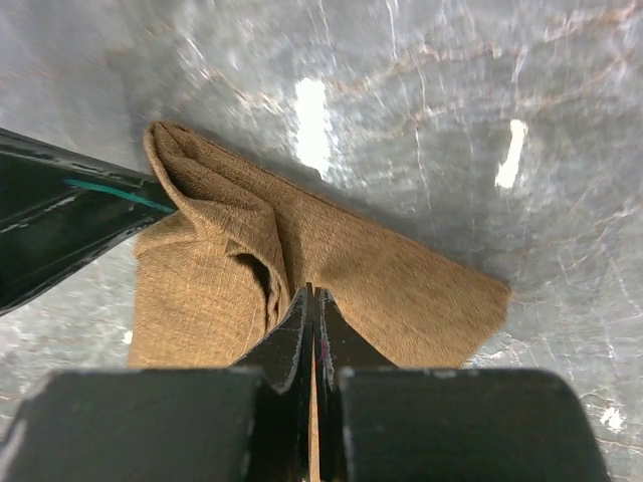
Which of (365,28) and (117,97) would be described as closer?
(365,28)

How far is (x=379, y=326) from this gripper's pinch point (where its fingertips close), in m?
0.031

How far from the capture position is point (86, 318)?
9.90 inches

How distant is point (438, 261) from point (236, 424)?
0.127m

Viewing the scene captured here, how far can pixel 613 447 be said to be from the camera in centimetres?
16.5

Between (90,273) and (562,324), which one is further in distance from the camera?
(90,273)

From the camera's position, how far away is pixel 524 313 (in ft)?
0.504

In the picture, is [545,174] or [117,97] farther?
[117,97]

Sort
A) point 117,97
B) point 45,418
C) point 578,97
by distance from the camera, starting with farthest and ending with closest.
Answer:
point 117,97, point 578,97, point 45,418

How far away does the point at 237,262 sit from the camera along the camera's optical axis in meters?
0.175

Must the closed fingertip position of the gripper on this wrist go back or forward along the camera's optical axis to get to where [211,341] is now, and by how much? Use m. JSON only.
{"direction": "forward", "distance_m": 0.052}

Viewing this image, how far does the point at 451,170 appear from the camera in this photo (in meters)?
0.141

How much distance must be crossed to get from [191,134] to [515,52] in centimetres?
12.5

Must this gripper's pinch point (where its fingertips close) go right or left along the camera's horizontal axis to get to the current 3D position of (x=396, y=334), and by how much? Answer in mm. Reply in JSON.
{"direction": "right", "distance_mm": 33}

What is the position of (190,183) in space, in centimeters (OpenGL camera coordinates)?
(-5.4, 2.5, -16.5)

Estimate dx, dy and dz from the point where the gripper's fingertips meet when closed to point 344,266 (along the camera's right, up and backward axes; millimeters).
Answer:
(12, 11, -7)

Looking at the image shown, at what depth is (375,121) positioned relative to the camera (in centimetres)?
14.3

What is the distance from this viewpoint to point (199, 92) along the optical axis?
161mm

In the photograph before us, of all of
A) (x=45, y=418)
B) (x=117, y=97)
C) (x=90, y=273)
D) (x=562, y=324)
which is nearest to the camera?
(x=45, y=418)

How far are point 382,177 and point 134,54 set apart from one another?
11.6cm

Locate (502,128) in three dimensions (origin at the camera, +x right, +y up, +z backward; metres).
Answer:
(0.061, 0.038, -0.130)

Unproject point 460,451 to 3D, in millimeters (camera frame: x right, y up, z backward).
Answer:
(11, -16, -30)

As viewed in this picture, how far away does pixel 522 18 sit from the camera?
11.7 centimetres

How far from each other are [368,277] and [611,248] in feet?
0.279

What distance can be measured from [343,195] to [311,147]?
0.074 ft

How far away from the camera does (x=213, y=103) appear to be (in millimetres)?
161

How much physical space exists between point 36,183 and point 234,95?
78mm
